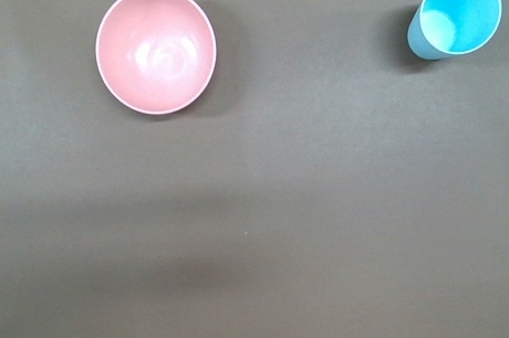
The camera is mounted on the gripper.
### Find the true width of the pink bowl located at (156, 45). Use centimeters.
13.1 cm

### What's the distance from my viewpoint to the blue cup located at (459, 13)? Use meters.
0.459 m

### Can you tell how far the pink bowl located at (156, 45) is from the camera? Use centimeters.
49.3 cm

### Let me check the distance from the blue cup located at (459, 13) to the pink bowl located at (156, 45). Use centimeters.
33.7 cm

